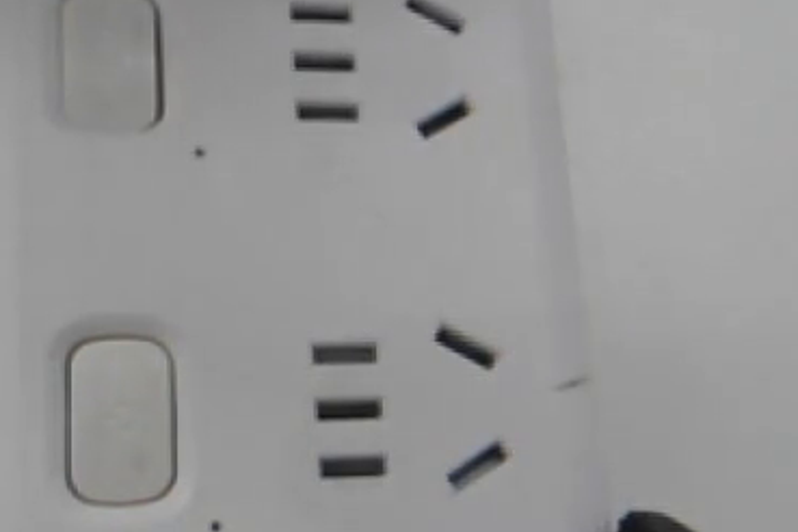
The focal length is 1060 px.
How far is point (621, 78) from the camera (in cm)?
16.9
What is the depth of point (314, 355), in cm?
11.7
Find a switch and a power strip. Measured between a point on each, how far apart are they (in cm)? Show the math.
Switch: at (120, 377), depth ≈ 11.2 cm
Power strip: at (286, 472), depth ≈ 11.1 cm
Gap across the image ≈ 2.0 cm
Depth gap = 11.2 - 11.1 = 0.1 cm
Straight-line distance = sqrt(gap across the image^2 + depth gap^2) = sqrt(2.0^2 + 0.1^2) = 2.0 cm
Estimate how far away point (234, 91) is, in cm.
12.2
